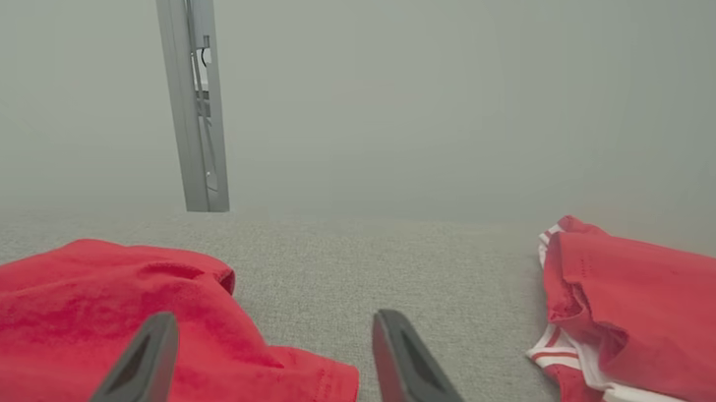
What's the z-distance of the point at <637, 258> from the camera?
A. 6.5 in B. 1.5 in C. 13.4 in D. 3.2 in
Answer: C. 13.4 in
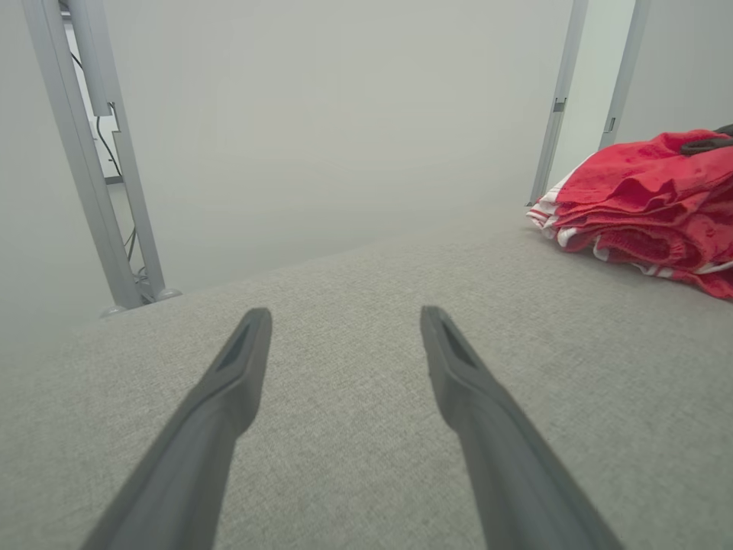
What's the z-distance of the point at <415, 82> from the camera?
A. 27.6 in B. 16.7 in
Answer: A. 27.6 in
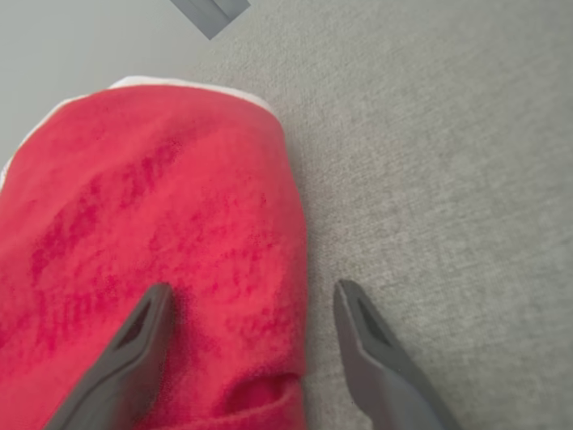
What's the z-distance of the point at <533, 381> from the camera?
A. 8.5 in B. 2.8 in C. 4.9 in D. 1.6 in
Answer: B. 2.8 in
